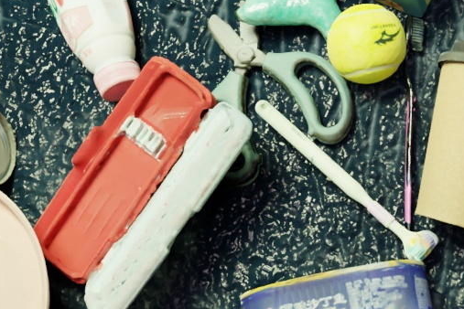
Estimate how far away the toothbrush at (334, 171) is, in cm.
67.6
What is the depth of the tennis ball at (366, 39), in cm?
68.8
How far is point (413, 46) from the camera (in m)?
0.685
